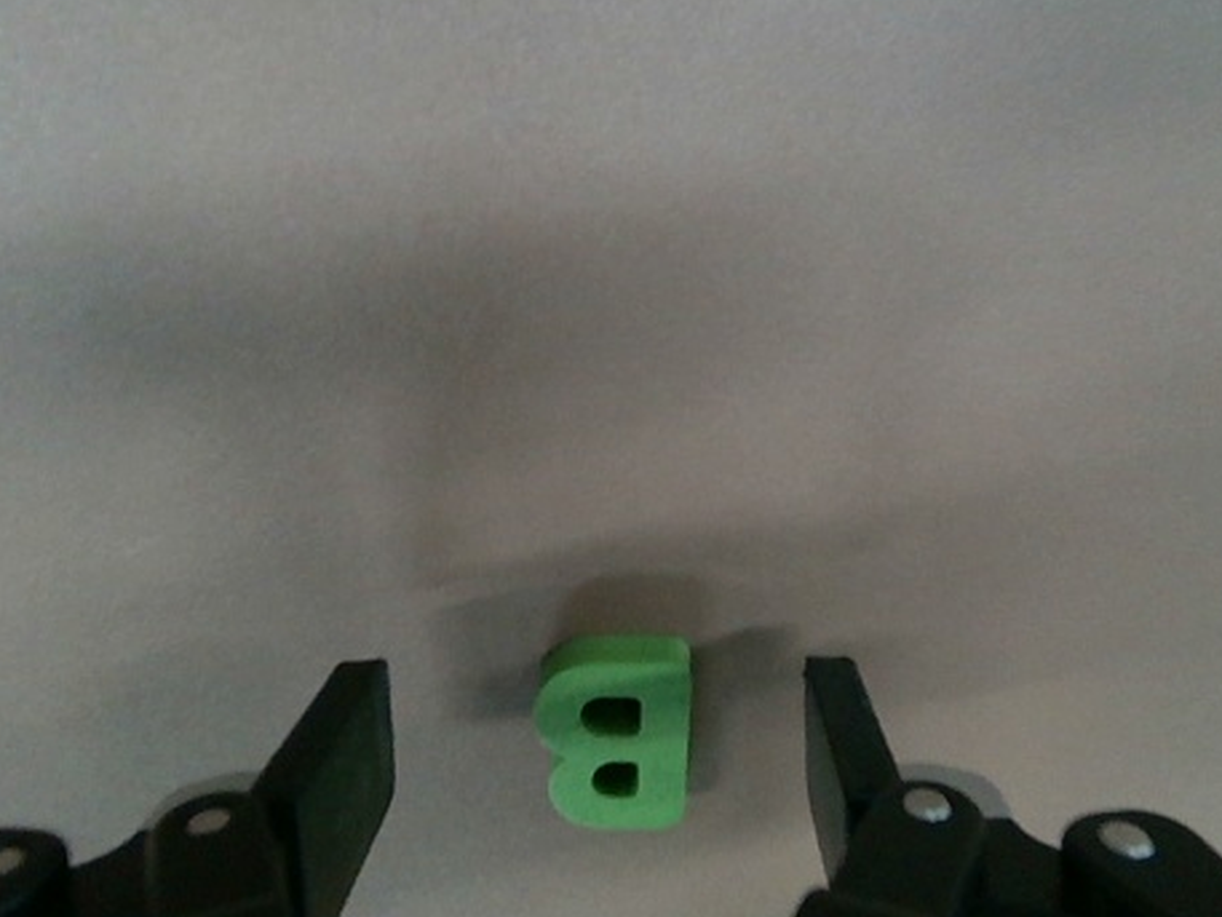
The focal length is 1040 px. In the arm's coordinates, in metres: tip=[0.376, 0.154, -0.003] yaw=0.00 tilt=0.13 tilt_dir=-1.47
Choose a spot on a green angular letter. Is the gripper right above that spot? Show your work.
Green angular letter: at (613, 709)
Where the gripper would land: (596, 701)
Offset right in the image ~ 0.002 m
Offset up in the image ~ 0.001 m
Image right, in the arm's axes = (cos(yaw), sin(yaw)) = (cos(0.00), sin(0.00)) = (1.000, 0.000)
Image up, in the arm's axes = (-sin(yaw), cos(yaw)) = (0.000, 1.000)
Move = offset right * image right + offset up * image up = 0.002 * (1.000, 0.000) + 0.001 * (0.000, 1.000) = (0.002, 0.001) m
Target = tip + move = (0.376, 0.154) + (0.002, 0.001) = (0.378, 0.155) m
Length of the move = sqrt(0.002**2 + 0.001**2) = 0.002 m
Lined up (within 0.02 m)? 0.002 < 0.02, so yes
